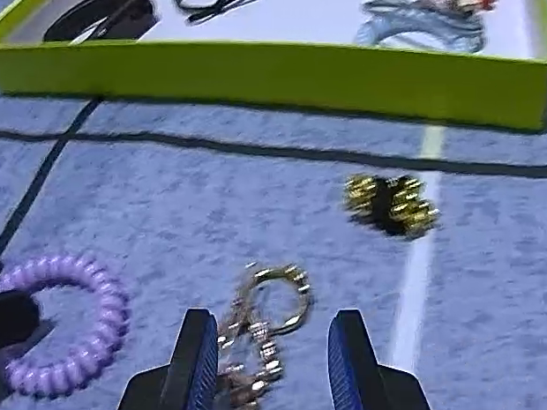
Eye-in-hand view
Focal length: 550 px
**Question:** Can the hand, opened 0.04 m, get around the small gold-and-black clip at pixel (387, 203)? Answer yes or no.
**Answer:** Yes

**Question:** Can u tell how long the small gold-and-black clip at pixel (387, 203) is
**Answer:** 3.0 cm.

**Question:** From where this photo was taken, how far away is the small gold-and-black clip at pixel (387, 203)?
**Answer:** Maybe 16.9 cm.

